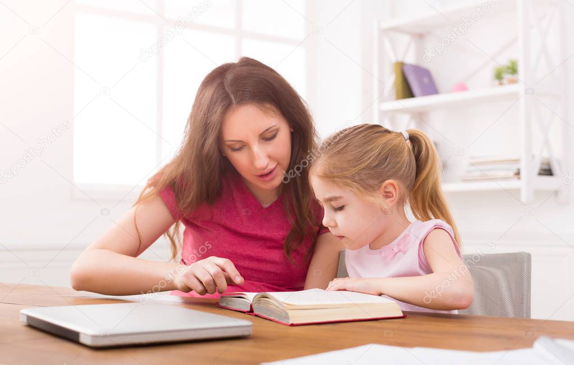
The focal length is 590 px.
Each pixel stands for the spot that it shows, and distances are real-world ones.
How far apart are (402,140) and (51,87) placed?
206 cm

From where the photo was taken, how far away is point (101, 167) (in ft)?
10.3

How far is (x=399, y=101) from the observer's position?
3.39 meters

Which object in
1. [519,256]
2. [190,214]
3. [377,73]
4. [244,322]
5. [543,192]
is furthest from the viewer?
[377,73]

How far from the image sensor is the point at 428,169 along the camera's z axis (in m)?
1.43

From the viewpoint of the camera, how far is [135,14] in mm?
3244

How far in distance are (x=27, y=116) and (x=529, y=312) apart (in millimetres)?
2387

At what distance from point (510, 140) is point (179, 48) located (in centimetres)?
190

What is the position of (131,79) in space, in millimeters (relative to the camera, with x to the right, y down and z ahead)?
(-842, -561, 3203)

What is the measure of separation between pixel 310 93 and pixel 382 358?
3.35 meters

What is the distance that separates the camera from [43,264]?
9.19 feet

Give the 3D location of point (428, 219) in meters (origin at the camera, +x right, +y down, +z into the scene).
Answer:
(0.35, 0.09, 1.47)

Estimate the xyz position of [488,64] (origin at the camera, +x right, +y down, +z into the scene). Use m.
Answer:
(1.10, -0.64, 3.21)

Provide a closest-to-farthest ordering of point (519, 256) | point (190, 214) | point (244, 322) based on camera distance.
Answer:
1. point (244, 322)
2. point (519, 256)
3. point (190, 214)

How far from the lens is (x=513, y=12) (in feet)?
10.1

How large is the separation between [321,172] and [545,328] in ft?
2.01

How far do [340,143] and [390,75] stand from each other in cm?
229

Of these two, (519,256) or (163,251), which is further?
(163,251)

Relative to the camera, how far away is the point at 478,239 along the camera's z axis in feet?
10.4

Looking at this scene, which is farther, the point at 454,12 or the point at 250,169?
the point at 454,12

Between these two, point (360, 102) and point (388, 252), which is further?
point (360, 102)

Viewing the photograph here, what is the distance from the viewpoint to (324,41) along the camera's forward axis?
386 centimetres

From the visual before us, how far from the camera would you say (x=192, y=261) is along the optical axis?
1.65 m
